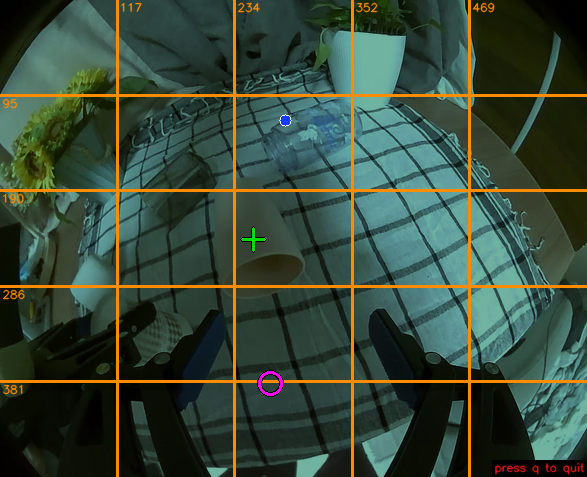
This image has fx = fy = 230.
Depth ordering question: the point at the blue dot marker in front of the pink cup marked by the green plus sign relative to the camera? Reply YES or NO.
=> NO
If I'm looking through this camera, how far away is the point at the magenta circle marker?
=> 189 millimetres
